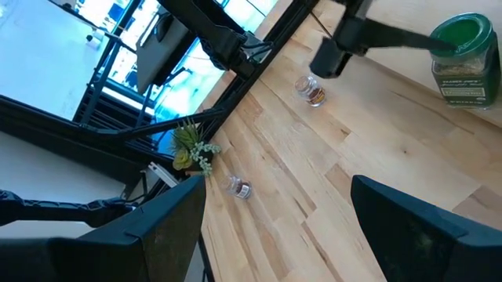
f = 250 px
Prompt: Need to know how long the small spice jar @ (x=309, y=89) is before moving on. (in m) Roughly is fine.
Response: 0.07 metres.

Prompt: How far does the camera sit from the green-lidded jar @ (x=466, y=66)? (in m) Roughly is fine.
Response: 0.24 metres.

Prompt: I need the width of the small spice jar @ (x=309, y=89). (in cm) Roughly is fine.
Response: 4 centimetres.

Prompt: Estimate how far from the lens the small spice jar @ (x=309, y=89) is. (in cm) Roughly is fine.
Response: 48 centimetres.

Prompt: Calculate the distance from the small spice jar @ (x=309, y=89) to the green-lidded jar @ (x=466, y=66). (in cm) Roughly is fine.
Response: 27 centimetres.

